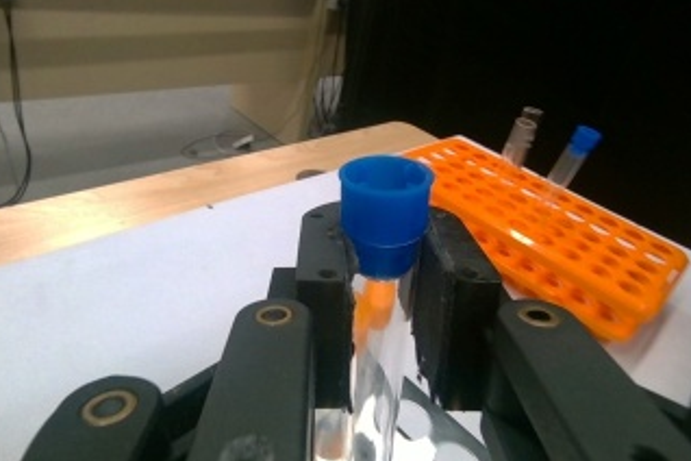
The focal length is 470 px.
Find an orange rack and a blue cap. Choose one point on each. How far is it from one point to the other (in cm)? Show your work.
Orange rack: at (583, 259), depth ≈ 35.4 cm
Blue cap: at (394, 235), depth ≈ 9.4 cm
Offset in the image plane ≈ 18.0 cm
Depth offset = 35.4 - 9.4 = 26.0 cm
Straight-line distance = √(offset in the image plane² + depth offset²) = √(18.0² + 26.0²) = 31.6 cm
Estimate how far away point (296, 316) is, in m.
0.074
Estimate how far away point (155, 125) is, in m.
2.022
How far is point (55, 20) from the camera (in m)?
1.246
